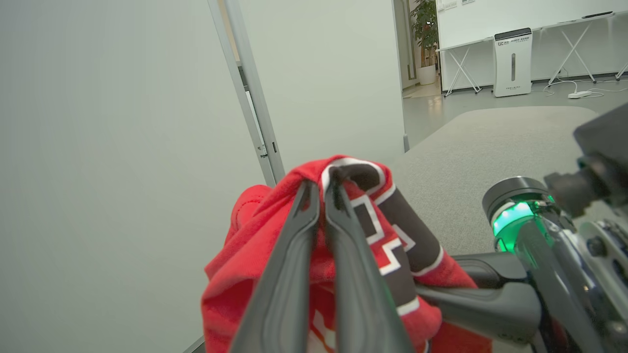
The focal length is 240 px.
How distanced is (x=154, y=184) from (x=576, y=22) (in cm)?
369.8

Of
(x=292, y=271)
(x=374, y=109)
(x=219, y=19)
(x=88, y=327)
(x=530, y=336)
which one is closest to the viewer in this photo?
(x=292, y=271)

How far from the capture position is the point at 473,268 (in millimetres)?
122

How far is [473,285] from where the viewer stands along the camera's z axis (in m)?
0.115

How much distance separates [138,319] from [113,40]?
0.615m

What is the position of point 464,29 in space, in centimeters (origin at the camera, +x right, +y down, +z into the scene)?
(184.8, -172.5, 290.1)

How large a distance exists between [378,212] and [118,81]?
0.612 metres

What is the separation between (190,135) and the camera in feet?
1.958

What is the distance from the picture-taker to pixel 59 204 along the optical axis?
430 millimetres

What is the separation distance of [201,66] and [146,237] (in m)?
0.433

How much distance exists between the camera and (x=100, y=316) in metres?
0.483

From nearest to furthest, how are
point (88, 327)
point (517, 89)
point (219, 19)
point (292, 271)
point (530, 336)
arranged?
point (292, 271), point (530, 336), point (88, 327), point (219, 19), point (517, 89)

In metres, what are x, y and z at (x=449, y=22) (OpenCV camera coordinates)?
(1.706, -1.853, 2.976)

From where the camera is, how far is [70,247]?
44.5 centimetres

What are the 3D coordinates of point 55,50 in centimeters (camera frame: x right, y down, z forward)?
(-47.4, -21.7, 40.6)

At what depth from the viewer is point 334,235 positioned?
77 millimetres

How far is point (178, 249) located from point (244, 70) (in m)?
0.519

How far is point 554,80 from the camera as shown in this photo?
251.5cm

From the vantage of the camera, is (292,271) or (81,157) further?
(81,157)

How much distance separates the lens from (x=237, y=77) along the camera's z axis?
0.680m

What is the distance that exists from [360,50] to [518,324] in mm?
1149

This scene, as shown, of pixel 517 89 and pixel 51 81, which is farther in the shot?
pixel 517 89

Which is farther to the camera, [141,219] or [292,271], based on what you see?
[141,219]
